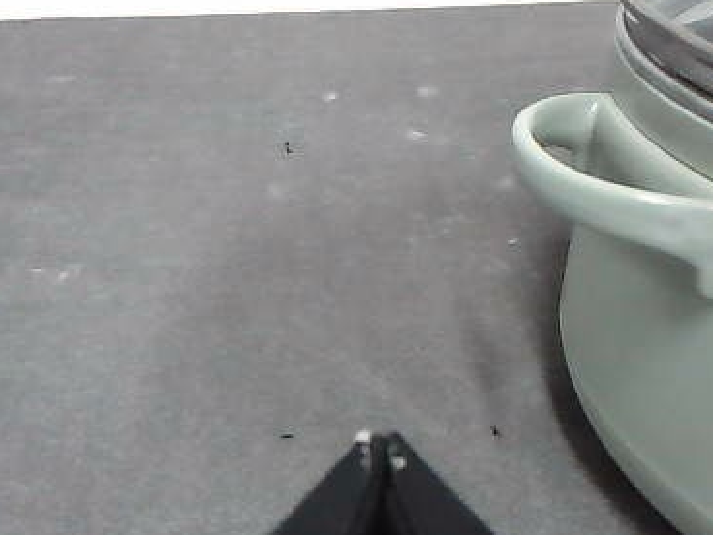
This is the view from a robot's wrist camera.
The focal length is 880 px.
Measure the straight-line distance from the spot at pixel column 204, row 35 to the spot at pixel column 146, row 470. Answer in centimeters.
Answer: About 46.2 cm apart.
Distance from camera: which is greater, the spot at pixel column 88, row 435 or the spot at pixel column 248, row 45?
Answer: That's the spot at pixel column 248, row 45.
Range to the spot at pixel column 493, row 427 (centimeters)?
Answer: Looks like 30.4 cm.
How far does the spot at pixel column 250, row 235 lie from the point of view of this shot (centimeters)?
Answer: The spot at pixel column 250, row 235 sits about 41.9 cm away.
